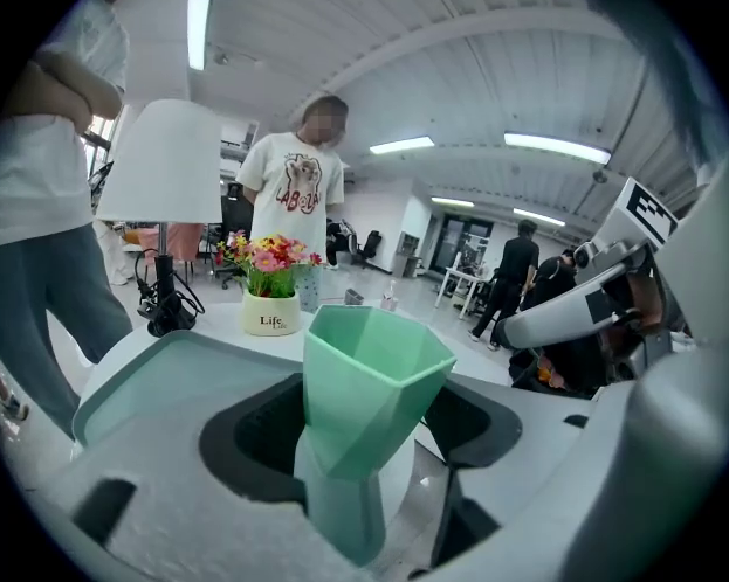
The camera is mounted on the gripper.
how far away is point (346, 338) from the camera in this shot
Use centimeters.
9.8 cm

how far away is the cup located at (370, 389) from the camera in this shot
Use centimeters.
5.0 cm

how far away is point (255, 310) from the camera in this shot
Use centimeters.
28.5 cm

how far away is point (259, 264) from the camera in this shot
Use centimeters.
23.3 cm

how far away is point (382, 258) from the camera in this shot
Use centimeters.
485.0 cm

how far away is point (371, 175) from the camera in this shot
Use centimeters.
455.9 cm

